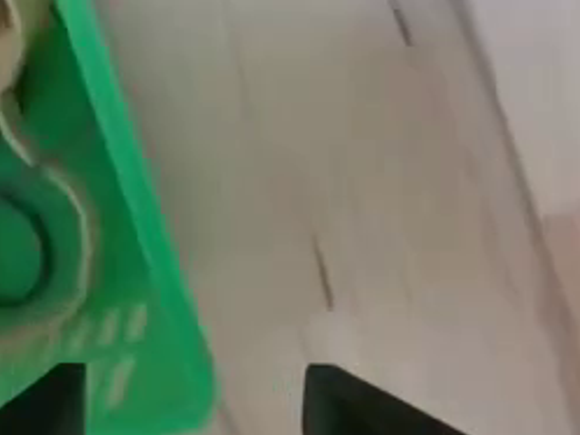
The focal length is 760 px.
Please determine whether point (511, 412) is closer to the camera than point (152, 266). No
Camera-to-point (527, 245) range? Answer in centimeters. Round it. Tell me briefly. Estimated at 17 cm.
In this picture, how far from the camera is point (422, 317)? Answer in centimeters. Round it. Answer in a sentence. I'd estimate 18 cm.
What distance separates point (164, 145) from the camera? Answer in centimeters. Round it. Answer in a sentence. Its depth is about 17 cm.
